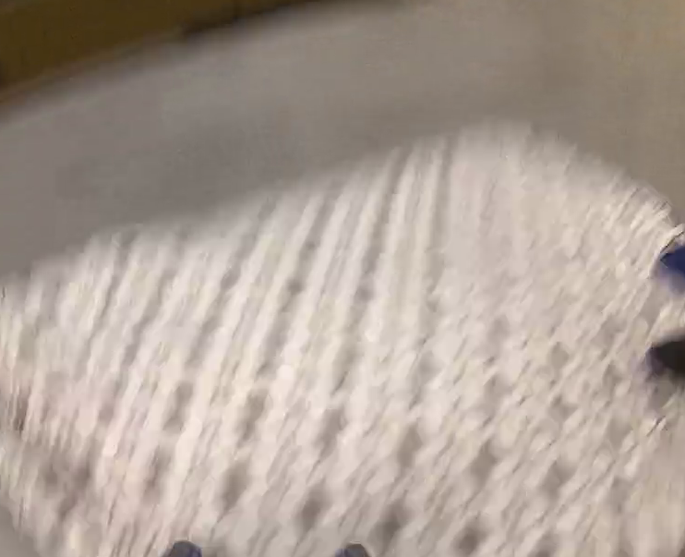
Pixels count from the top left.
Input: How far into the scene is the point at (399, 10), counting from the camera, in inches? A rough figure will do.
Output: 24 inches
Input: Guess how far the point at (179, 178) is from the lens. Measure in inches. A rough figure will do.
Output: 14 inches
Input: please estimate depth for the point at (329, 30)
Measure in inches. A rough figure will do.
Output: 22 inches
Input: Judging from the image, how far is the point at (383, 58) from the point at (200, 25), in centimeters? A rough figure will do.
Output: 134 centimeters
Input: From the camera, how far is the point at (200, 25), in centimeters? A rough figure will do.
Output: 167 centimeters
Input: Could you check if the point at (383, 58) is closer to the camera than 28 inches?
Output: Yes
